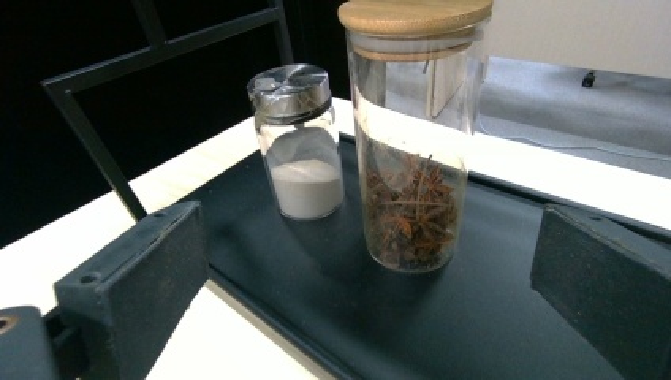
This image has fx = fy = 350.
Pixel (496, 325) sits 19.5 cm from the camera.
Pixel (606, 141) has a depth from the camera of 143.5 cm.
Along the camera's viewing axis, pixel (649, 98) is 167.2 cm out.
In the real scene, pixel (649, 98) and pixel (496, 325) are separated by 213.3 cm, point to point.
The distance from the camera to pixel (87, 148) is 23.9 cm.
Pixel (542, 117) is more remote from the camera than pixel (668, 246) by 141.2 cm.
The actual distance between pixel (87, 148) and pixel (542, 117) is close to 184.4 cm.
